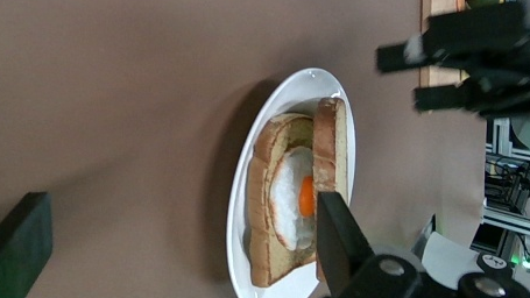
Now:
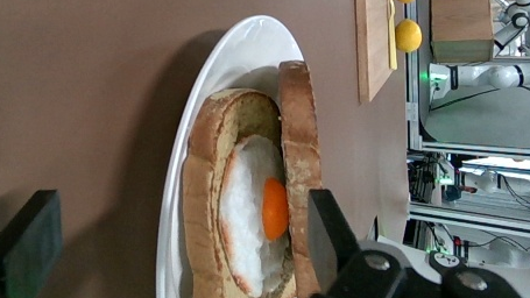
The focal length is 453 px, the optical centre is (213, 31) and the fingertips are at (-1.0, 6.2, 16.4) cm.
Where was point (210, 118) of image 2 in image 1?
[268, 135]
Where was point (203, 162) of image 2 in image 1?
[261, 162]
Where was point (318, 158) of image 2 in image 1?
[334, 168]
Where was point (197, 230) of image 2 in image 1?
[255, 204]
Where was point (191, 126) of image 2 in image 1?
[256, 138]
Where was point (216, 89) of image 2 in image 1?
[276, 113]
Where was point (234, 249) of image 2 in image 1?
[277, 218]
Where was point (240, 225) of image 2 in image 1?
[282, 204]
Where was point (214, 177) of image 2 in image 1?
[268, 172]
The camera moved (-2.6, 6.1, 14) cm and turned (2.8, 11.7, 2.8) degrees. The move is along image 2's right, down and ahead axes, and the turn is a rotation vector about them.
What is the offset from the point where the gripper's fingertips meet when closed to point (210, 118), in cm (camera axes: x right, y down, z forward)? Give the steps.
Same point in image 1: (268, 135)
Lens distortion: small
Without the rotation = (268, 135) rotated by (-2.8, -11.7, -2.8) degrees = (181, 157)
Shift in y = 157 - 118 = 39 px
Pixels from centre = 157 - 31 = 126 px
Depth = (focal length × move down - pixels from centre × move ahead) / shift = (453 × 6.1 - 126 × 14) / 39 = (2763.3 - 1764) / 39 = 999.3 / 39 = 25.6 cm
Right of the camera = (x - centre x) × depth / focal length = (210 - 213) × 25.6 / 453 = -0.2 cm
Down from the camera = (y - centre y) × depth / focal length = (118 - 31) × 25.6 / 453 = 4.9 cm
Offset = (right, down, depth) - fingertips = (-0.2, 4.9, 25.6) - (-1.0, 6.2, 16.4) = (0.8, -1.3, 9.2) cm
Would the fingertips close on that exact spot? no
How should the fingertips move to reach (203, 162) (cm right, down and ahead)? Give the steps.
Same point in image 1: (261, 162)
Lens distortion: small
Without the rotation = (261, 162) rotated by (-2.8, -11.7, -2.8) degrees = (175, 186)
Shift in x = 175 - 203 = -28 px
Pixels from centre = 175 - 213 = -38 px
Depth = (focal length × move right - pixels from centre × move ahead) / shift = (453 × (-2.6) - (-38) × 14) / (-28) = (-1177.8 - (-532)) / (-28) = -645.8 / (-28) = 23.1 cm
Right of the camera = (x - centre x) × depth / focal length = (203 - 213) × 23.1 / 453 = -0.5 cm
Down from the camera = (y - centre y) × depth / focal length = (162 - 31) × 23.1 / 453 = 6.7 cm
Offset = (right, down, depth) - fingertips = (-0.5, 6.7, 23.1) - (-1.0, 6.2, 16.4) = (0.5, 0.5, 6.7) cm
Would the fingertips close on that exact spot? no
